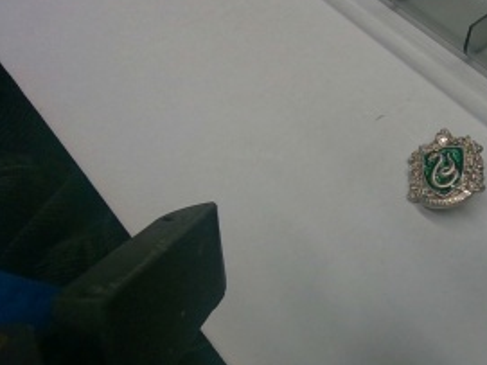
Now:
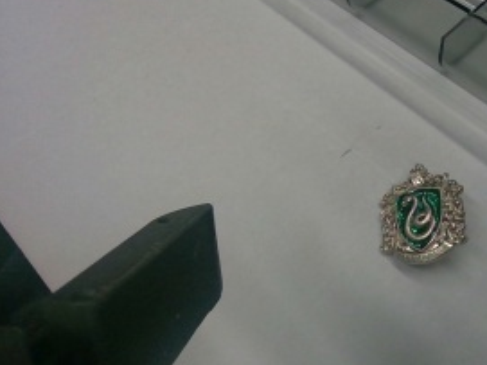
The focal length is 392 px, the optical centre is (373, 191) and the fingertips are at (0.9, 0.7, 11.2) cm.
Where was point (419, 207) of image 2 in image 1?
[444, 161]
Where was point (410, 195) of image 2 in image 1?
[436, 152]
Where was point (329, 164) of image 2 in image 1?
[364, 125]
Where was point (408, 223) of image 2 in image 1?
[434, 174]
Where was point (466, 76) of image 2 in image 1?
[486, 63]
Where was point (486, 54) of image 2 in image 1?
out of view
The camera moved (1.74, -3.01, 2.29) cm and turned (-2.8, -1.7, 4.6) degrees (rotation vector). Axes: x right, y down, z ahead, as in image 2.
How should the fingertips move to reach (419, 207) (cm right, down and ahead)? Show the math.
Match in image 1: (444, 161)
Lens distortion: small
With the camera's turn undone = (444, 161) rotated by (2.8, 1.7, -4.6) degrees = (453, 135)
Disparity in y = 135 - 207 = -72 px
Pixels from centre = 135 - 191 = -56 px
Depth = (focal length × move down - pixels from centre × move ahead) / disparity = (392 × (-3.01) - (-56) × 2.29) / (-72) = (-1179.92 - (-128.24)) / (-72) = -1051.68 / (-72) = 14.6 cm
Right of the camera = (x - centre x) × depth / focal length = (419 - 373) × 14.6 / 392 = 1.7 cm
Down from the camera = (y - centre y) × depth / focal length = (207 - 191) × 14.6 / 392 = 0.6 cm
Offset = (right, down, depth) - fingertips = (1.7, 0.6, 14.6) - (0.9, 0.7, 11.2) = (0.8, -0.1, 3.4) cm
Is that point where the fingertips would close? no
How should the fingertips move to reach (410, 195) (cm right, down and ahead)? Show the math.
Match in image 1: (436, 152)
Lens distortion: small
With the camera's turn undone = (436, 152) rotated by (2.8, 1.7, -4.6) degrees = (444, 127)
Disparity in y = 127 - 195 = -68 px
Pixels from centre = 127 - 191 = -64 px
Depth = (focal length × move down - pixels from centre × move ahead) / disparity = (392 × (-3.01) - (-64) × 2.29) / (-68) = (-1179.92 - (-146.56)) / (-68) = -1033.36 / (-68) = 15.2 cm
Right of the camera = (x - centre x) × depth / focal length = (410 - 373) × 15.2 / 392 = 1.4 cm
Down from the camera = (y - centre y) × depth / focal length = (195 - 191) × 15.2 / 392 = 0.2 cm
Offset = (right, down, depth) - fingertips = (1.4, 0.2, 15.2) - (0.9, 0.7, 11.2) = (0.5, -0.5, 4.0) cm
Is that point where the fingertips would close? no
